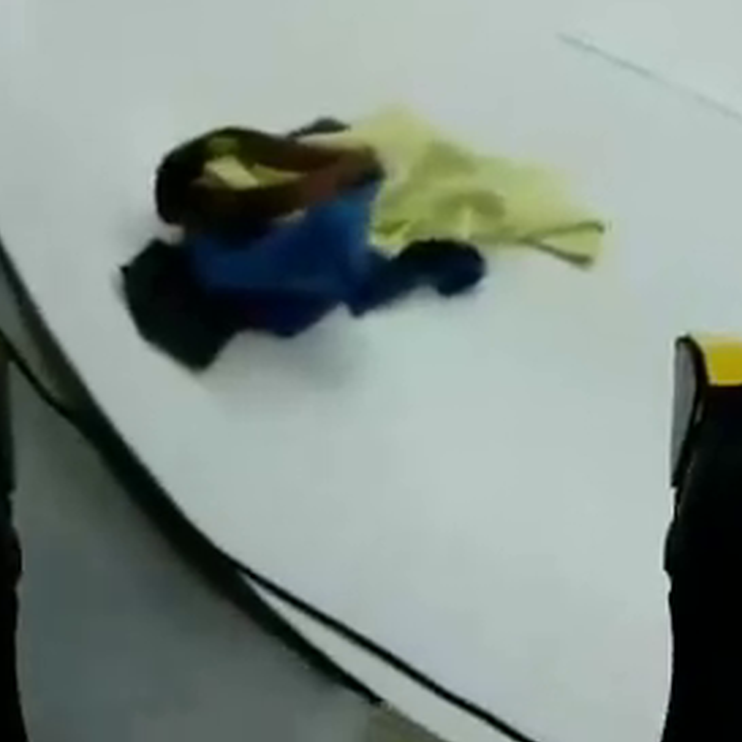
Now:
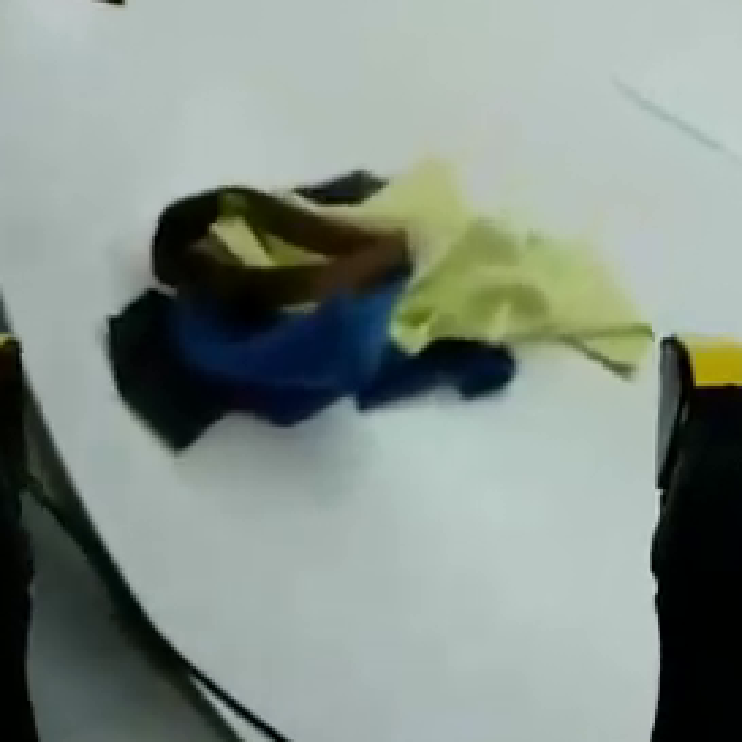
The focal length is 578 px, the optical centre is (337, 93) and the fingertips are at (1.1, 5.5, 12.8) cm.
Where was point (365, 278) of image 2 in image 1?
[338, 184]
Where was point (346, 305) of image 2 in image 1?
[328, 215]
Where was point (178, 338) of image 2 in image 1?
[189, 259]
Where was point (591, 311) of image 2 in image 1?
[545, 211]
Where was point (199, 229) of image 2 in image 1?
[196, 169]
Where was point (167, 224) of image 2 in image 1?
[167, 169]
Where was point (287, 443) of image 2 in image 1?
[291, 353]
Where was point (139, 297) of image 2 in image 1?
[146, 247]
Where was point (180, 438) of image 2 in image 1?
[198, 363]
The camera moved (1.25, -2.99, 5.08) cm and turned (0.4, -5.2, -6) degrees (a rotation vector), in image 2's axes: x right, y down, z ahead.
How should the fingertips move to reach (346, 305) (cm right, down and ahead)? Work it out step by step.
In image 1: (328, 215)
Lens distortion: too large to triangulate
Depth ~ 22.5 cm
Right of the camera ~ 0.4 cm
Down from the camera ~ 8.7 cm
Offset = (right, down, depth) - fingertips = (0.4, 8.7, 22.5) - (1.1, 5.5, 12.8) = (-0.7, 3.2, 9.7) cm
Between the fingers? no
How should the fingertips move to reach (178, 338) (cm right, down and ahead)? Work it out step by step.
In image 1: (189, 259)
Lens distortion: too large to triangulate
Depth ~ 24.1 cm
Right of the camera ~ -7.3 cm
Down from the camera ~ 11.2 cm
Offset = (right, down, depth) - fingertips = (-7.3, 11.2, 24.1) - (1.1, 5.5, 12.8) = (-8.4, 5.7, 11.3) cm
Between the fingers? no
